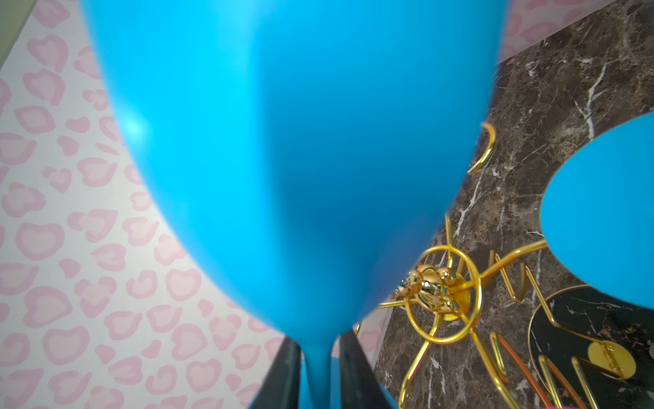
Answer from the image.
**How much distance separates the camera from the spot at pixel [474, 382]? Measure in centimeters.**
About 38.0 centimetres.

**Which is further into the scene, the spot at pixel [469, 366] or the spot at pixel [358, 344]?**
The spot at pixel [469, 366].

**is the spot at pixel [323, 381] further away than 10 centimetres from cam**
No.

**How far is the spot at pixel [60, 351] from me, looking through this camera? Measure in centimeters.**
About 44.0 centimetres.

